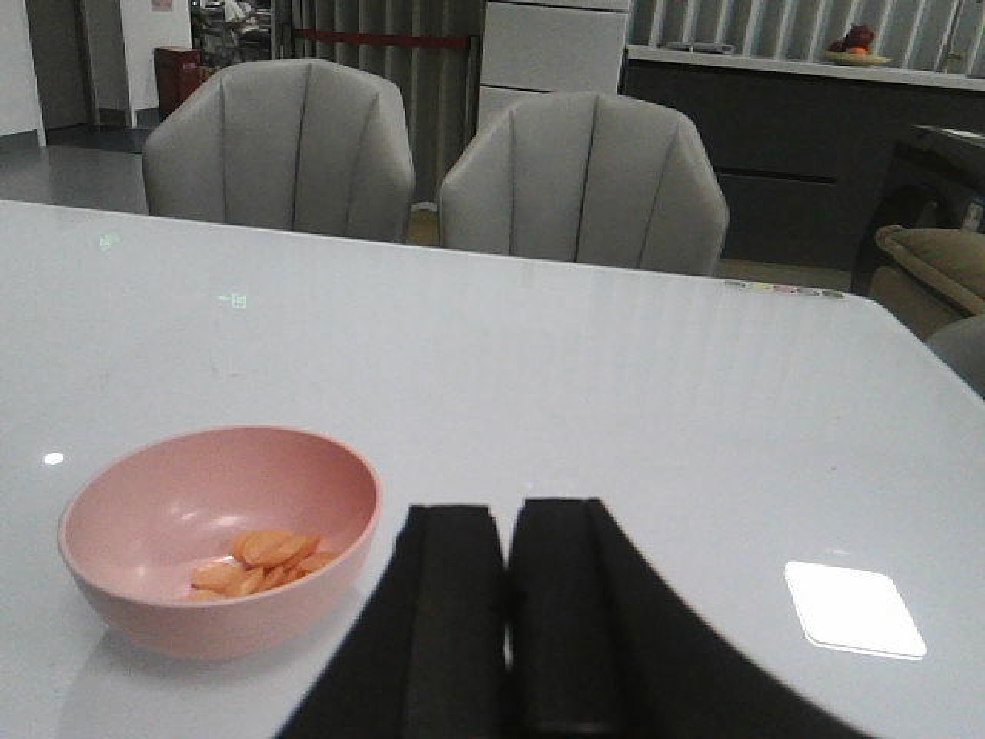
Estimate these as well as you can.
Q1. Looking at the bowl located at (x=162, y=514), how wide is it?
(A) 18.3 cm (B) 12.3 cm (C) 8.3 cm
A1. B

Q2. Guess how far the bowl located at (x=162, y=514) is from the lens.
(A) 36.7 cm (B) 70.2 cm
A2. A

